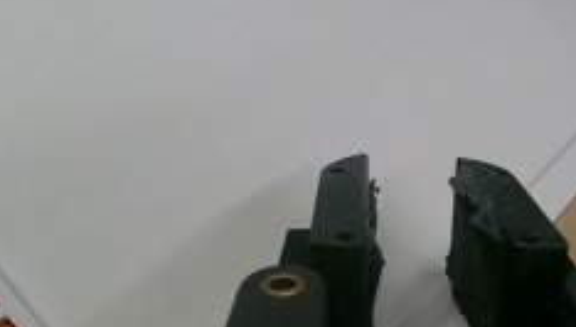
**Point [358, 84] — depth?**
Around 5.2in.

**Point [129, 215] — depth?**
Around 3.8in.

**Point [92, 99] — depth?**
Around 4.5in.

